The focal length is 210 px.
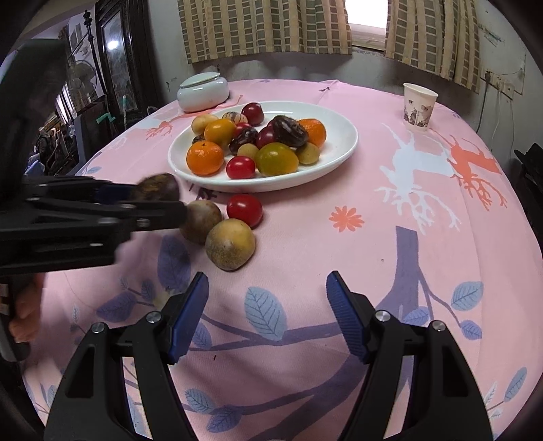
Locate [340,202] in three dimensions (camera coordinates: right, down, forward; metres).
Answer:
(0.072, -0.019, 0.201)

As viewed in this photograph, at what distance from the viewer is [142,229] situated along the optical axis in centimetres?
10.5

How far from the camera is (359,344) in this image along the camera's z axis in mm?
68

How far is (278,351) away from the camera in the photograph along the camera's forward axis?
12.0cm

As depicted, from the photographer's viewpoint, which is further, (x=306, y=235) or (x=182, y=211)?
(x=306, y=235)

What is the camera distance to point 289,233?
183 mm

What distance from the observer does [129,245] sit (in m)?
0.192

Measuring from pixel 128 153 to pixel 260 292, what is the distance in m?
0.395

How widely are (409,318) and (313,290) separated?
8.1cm

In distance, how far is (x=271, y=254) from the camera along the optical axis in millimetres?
171

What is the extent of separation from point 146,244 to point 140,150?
25.4cm

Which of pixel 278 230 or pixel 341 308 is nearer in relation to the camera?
pixel 341 308

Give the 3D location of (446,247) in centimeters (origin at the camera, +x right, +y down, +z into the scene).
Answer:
(17.0, 2.5, 14.6)

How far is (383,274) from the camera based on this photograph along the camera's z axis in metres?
0.145

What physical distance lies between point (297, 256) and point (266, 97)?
16.25 inches

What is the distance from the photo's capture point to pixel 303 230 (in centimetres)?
18.4

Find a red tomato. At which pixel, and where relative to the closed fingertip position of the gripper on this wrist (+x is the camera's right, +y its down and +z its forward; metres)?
(244, 210), offset (-0.022, -0.046, 0.049)

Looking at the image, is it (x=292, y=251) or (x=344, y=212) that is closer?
(x=292, y=251)
